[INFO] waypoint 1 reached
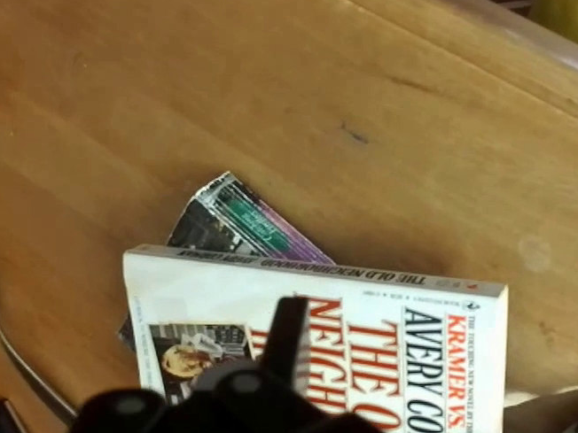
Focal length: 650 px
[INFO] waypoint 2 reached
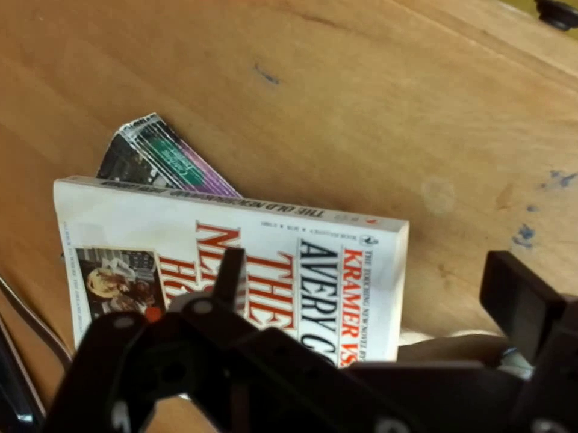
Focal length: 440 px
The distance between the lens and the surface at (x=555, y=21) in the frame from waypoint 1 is 45.8 centimeters.
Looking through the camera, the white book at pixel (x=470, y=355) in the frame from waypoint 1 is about 24.2 centimeters away.
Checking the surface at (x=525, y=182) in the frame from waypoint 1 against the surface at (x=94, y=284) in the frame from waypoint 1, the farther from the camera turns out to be the surface at (x=94, y=284) in the frame from waypoint 1.
